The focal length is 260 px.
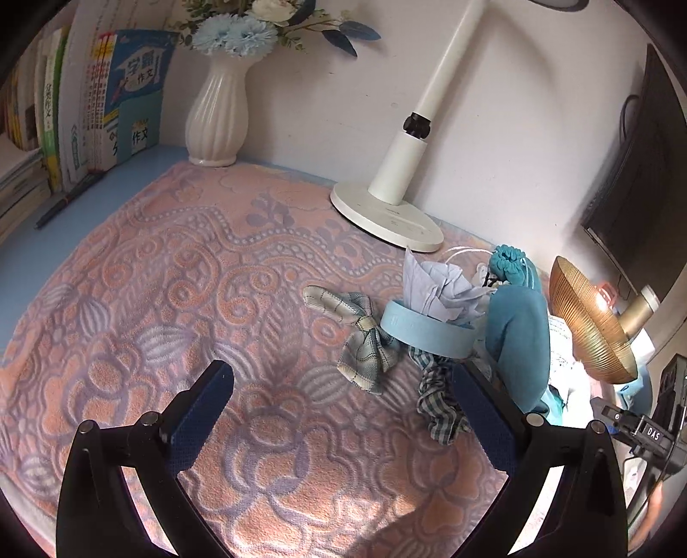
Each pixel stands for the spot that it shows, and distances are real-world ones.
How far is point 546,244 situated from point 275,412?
64.1 cm

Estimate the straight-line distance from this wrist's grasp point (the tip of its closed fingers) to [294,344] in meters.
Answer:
0.04

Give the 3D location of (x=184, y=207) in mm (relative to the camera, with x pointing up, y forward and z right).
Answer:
(76, 213, -149)

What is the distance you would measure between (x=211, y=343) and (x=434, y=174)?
413 millimetres

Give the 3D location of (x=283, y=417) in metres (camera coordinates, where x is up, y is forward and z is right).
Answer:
(-0.070, 0.126, -0.031)

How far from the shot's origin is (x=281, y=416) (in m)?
0.13

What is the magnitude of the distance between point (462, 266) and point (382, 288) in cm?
15.2

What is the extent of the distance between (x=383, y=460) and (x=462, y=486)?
0.205ft

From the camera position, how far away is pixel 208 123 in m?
0.26

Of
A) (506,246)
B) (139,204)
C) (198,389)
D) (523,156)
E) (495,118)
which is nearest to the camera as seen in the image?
(198,389)

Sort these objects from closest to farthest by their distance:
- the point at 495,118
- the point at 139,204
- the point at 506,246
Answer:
the point at 139,204
the point at 506,246
the point at 495,118

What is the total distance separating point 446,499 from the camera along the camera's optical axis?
0.366 ft

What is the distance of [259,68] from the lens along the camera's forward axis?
0.909ft

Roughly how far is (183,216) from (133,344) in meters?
0.13

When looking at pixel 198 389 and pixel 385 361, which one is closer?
pixel 198 389

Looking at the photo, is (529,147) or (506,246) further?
(529,147)

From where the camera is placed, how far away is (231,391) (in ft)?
0.34

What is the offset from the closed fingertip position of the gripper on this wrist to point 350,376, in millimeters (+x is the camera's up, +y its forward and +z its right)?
(-15, 8, 6)

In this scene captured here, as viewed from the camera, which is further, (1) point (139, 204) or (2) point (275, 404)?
(1) point (139, 204)

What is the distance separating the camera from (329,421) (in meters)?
0.13

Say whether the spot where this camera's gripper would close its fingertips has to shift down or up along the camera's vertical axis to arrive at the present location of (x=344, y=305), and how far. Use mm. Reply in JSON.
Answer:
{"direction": "up", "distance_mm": 22}

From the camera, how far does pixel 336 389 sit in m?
0.15

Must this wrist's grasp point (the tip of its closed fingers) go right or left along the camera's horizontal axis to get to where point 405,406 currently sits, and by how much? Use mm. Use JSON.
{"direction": "right", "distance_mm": 43}

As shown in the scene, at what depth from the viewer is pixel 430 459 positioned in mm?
132

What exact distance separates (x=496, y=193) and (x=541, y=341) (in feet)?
1.25

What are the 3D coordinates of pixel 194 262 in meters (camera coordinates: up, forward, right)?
(0.017, 0.173, -0.107)

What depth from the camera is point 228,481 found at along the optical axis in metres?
0.09
